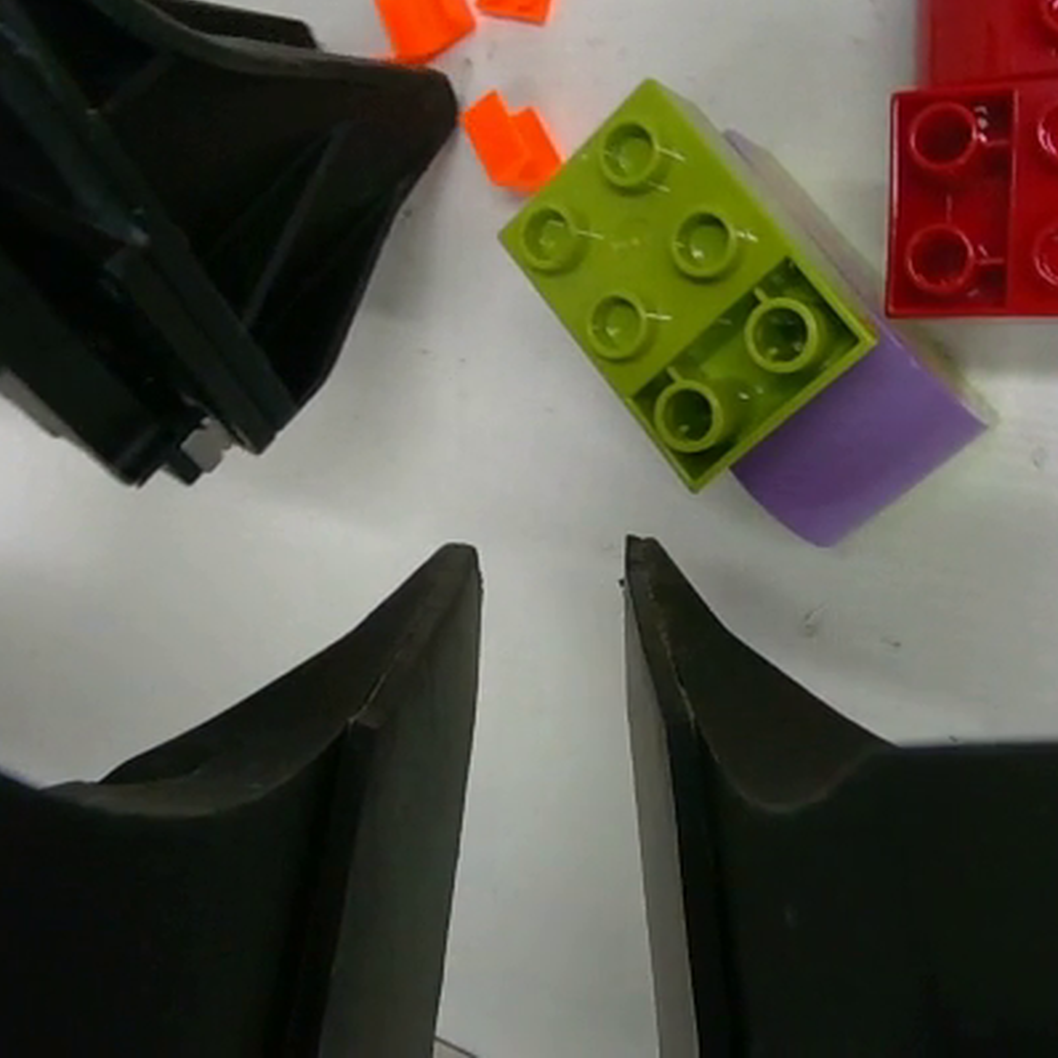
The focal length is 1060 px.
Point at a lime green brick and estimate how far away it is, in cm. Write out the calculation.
Position in the image: (655, 245)
Edge pixels: (579, 152), (789, 414)
Apparent size = √((789 − 579)² + (414 − 152)²) = 336 px
Actual size ≈ 4.6 cm
Depth = focal length × actual size ÷ apparent size = 1060 × 4.6 ÷ 336 = 14.5 cm
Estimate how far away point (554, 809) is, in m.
0.22
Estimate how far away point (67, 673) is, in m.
0.29
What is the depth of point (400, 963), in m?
0.09
